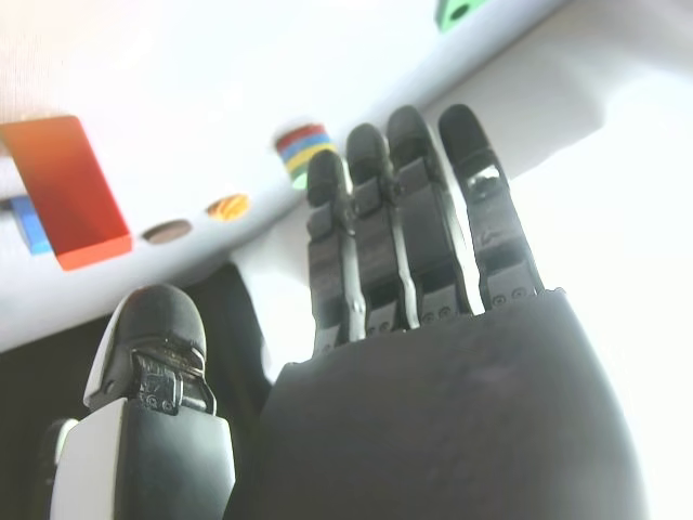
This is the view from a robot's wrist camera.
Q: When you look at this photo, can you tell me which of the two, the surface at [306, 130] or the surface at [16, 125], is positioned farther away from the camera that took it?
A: The surface at [306, 130]
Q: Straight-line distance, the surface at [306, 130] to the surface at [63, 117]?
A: Roughly 0.185 meters
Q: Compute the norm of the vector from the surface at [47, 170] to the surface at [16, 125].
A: Roughly 0.024 meters
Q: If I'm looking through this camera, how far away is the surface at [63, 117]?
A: Roughly 0.155 meters
